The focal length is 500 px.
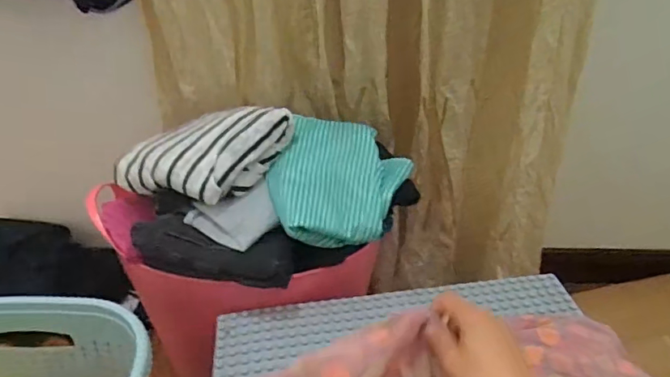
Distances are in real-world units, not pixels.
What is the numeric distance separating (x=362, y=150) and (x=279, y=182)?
0.142m

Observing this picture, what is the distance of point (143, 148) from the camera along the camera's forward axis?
0.777 metres

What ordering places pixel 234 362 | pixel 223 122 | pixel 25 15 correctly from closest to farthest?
pixel 234 362 < pixel 223 122 < pixel 25 15

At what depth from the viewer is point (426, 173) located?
2.998 ft

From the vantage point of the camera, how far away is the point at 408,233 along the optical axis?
98.3 centimetres

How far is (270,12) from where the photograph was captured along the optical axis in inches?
33.40

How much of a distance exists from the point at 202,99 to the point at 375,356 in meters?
0.649

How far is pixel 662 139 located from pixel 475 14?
93.7 cm

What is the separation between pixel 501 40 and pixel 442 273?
17.47 inches

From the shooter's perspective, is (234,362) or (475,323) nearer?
(475,323)

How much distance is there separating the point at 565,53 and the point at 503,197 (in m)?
0.271

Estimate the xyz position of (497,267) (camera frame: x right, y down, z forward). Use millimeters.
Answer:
(316, 154, 975)

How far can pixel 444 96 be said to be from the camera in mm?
811

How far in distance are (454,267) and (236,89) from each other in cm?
53.6

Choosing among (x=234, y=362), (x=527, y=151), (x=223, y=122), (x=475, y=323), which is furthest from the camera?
(x=527, y=151)

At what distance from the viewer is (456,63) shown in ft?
2.556

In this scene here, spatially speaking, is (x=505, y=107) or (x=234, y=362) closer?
(x=234, y=362)

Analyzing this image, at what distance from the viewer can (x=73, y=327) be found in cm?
69.3

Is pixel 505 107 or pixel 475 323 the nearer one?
pixel 475 323

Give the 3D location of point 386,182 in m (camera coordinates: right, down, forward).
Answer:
(0.078, -0.010, 0.754)

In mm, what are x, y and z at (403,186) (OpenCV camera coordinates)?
(106, -3, 772)

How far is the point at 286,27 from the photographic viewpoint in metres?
0.879

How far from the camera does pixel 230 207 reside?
2.368 ft
